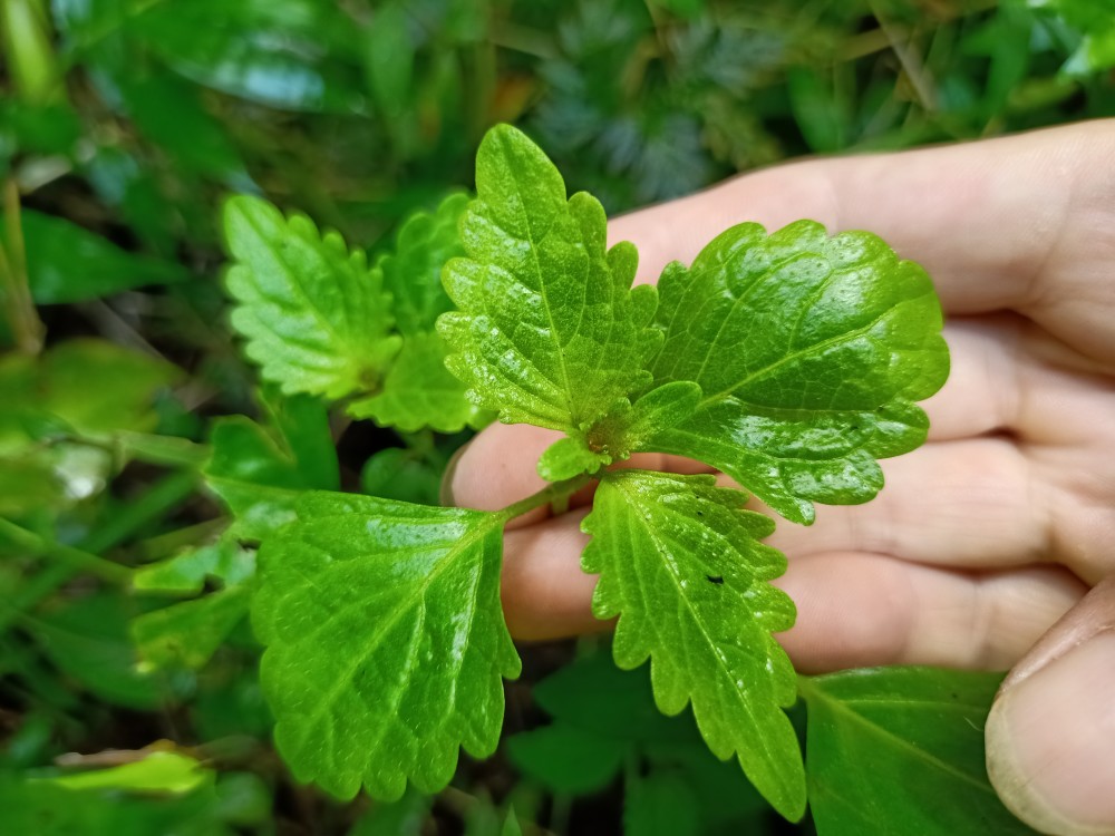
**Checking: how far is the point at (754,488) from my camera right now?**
It's 156 mm away.

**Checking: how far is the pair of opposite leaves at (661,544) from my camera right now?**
It's 157 mm away.

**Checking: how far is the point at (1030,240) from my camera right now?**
It's 188 mm away.

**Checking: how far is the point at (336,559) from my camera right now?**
It's 159 mm away.

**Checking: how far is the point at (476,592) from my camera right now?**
It's 162 mm away.

